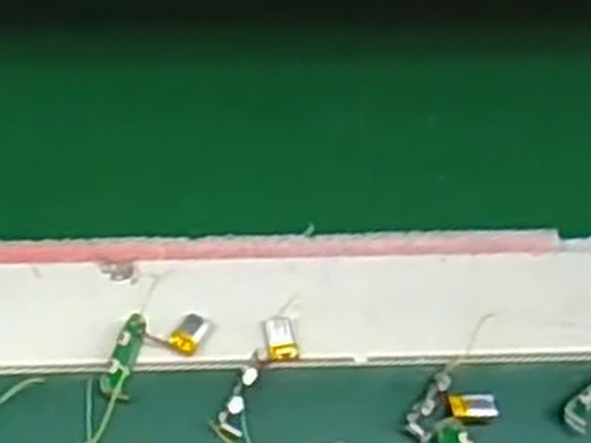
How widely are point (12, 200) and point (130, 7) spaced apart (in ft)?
0.775

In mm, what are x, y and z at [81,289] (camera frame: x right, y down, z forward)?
(-75, 24, 367)

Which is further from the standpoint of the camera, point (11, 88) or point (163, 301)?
point (11, 88)

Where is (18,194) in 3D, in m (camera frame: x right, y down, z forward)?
(-0.292, -0.028, 1.093)

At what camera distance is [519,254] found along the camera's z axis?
38.8cm

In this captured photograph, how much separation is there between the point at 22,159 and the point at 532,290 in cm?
79.0

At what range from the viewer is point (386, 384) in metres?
0.365

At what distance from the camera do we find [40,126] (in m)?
1.065

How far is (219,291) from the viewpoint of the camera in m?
0.370

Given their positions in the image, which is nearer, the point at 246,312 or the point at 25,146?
the point at 246,312

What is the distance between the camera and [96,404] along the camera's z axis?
0.338m

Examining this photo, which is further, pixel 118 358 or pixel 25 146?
pixel 25 146

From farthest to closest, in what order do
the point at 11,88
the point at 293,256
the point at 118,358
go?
the point at 11,88 → the point at 293,256 → the point at 118,358

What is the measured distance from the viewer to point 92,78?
1.071 meters

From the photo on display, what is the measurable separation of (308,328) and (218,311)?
0.104 ft

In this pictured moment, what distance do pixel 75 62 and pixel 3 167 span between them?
13.5 centimetres

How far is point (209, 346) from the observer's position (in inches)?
14.16

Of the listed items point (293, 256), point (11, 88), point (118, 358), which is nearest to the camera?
point (118, 358)

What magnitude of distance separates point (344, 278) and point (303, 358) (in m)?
0.035

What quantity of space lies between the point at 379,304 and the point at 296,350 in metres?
0.037

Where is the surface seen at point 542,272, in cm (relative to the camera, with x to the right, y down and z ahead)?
(8.7, 1.8, 38.6)

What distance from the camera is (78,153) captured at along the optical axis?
3.588ft

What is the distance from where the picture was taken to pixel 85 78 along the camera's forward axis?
3.501 feet
